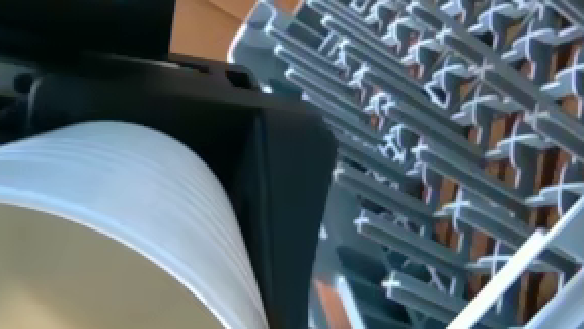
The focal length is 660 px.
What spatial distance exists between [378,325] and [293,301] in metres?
0.276

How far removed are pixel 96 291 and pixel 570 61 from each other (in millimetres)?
360

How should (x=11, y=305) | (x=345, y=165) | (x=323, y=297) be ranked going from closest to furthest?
(x=11, y=305) → (x=323, y=297) → (x=345, y=165)

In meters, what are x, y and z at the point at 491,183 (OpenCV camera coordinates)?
(0.119, 0.011, 0.398)

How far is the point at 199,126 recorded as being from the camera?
0.484 ft

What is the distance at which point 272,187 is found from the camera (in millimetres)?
140

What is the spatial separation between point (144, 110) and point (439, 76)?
0.385 m

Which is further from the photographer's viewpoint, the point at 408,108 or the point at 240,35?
the point at 240,35

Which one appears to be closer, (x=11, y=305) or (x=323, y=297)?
(x=11, y=305)

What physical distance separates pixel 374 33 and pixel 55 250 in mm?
510

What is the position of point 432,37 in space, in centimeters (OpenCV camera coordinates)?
(11.0, -10.0, 52.0)

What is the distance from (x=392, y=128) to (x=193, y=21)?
444mm

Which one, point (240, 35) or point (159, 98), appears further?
point (240, 35)

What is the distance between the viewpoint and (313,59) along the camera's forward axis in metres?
0.615

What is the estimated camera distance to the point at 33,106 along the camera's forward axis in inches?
5.43

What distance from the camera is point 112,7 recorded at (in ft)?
0.464

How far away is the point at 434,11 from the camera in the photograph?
514 mm

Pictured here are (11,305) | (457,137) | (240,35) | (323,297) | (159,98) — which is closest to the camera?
(11,305)

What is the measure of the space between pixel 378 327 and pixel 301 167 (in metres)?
0.264

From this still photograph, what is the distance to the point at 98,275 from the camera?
0.127 m

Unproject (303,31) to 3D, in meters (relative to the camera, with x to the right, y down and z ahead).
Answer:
(0.010, -0.130, 0.642)

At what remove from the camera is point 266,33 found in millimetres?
647

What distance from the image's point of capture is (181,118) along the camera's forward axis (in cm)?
14.6
